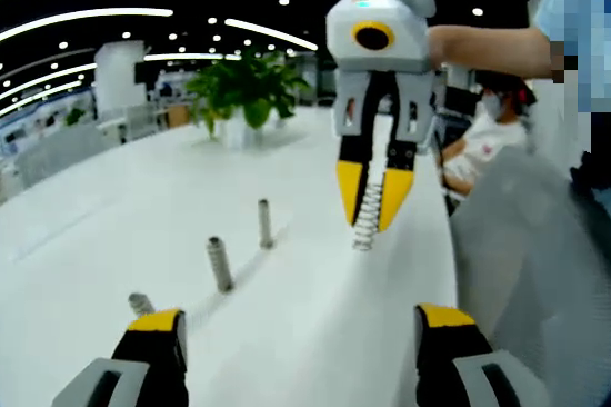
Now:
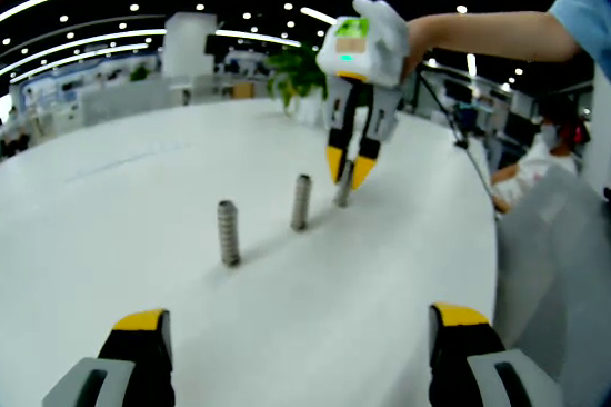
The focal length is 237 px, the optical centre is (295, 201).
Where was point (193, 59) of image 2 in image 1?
[125, 90]
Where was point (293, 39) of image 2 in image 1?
[221, 52]
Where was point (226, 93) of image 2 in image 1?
[161, 122]
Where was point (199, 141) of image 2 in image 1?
[126, 192]
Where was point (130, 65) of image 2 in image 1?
[67, 105]
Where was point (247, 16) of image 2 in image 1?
[173, 36]
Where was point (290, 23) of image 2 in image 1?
[216, 37]
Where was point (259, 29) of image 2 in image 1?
[186, 48]
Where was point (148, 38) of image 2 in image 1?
[80, 74]
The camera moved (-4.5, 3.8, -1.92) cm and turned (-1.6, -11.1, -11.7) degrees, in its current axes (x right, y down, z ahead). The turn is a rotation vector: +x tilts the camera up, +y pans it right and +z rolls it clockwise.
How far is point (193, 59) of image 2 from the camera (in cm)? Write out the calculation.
Match in image 1: (125, 90)
Lens distortion: too large to triangulate
Depth ≈ 377.3 cm
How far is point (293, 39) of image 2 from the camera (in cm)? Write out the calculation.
Match in image 1: (221, 52)
Lens distortion: too large to triangulate
Depth ≈ 514.1 cm
